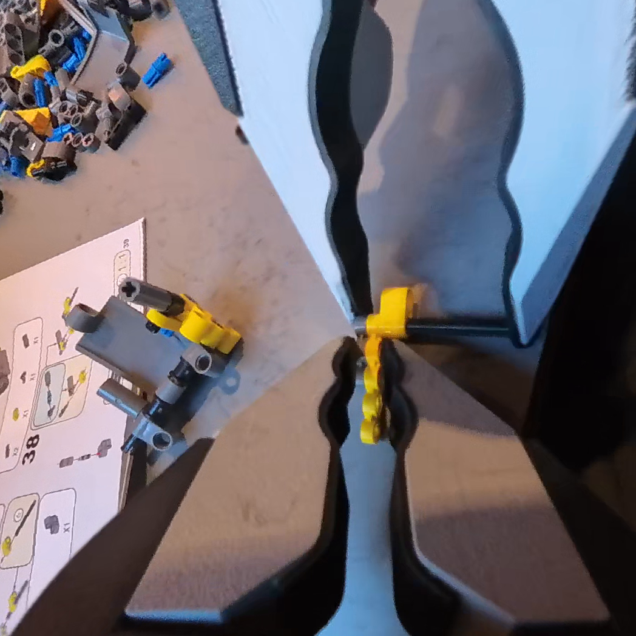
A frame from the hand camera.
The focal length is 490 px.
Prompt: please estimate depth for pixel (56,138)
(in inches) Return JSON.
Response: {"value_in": 11}

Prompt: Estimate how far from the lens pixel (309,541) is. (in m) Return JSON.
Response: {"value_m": 0.07}

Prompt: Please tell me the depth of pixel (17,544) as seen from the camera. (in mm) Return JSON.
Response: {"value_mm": 185}

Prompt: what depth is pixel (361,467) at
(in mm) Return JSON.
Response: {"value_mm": 144}

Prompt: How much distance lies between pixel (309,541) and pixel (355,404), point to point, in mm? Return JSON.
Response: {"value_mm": 82}

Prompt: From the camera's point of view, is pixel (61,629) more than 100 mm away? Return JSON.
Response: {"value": false}

